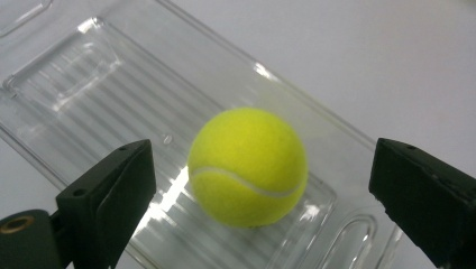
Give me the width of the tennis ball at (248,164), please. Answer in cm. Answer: Around 6.0 centimetres across.
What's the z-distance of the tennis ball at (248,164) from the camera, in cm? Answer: Roughly 11.1 centimetres from the viewpoint.
